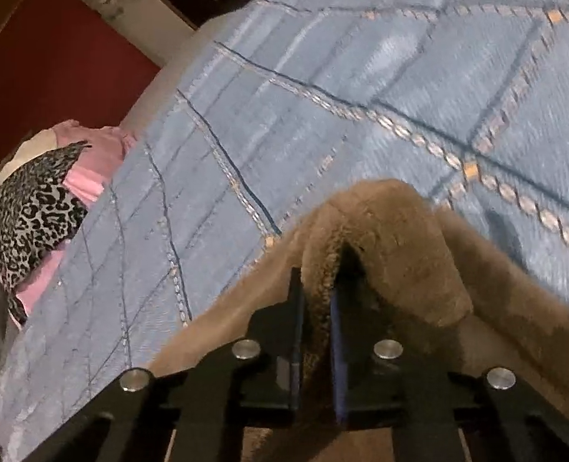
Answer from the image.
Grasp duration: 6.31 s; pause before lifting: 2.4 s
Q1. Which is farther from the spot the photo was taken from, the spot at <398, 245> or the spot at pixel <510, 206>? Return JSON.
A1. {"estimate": "spot at pixel <510, 206>"}

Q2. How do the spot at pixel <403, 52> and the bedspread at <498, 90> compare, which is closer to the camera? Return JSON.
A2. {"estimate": "bedspread at <498, 90>"}

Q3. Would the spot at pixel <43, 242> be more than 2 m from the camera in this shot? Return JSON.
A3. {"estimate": false}

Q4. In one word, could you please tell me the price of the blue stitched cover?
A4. Unknown

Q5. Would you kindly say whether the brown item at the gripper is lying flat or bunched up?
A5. Bunched up

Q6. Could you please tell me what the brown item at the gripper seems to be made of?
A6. It seems to be made of soft fabric.

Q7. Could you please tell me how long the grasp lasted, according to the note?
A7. The grasp lasted 6.31 s.

